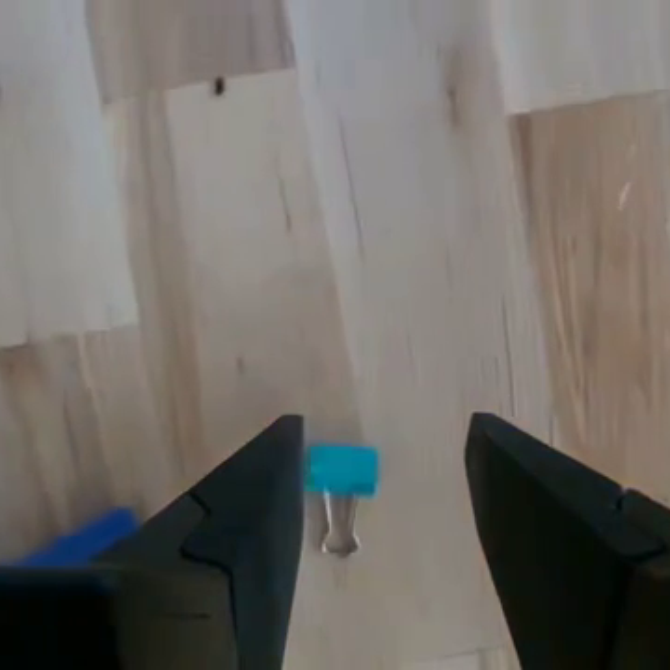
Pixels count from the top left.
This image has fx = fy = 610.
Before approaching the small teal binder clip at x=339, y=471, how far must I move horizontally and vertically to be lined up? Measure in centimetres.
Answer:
Left 1.0 centimetres, down 1.9 centimetres
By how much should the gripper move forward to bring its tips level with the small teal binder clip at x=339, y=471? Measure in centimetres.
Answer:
1.8 centimetres
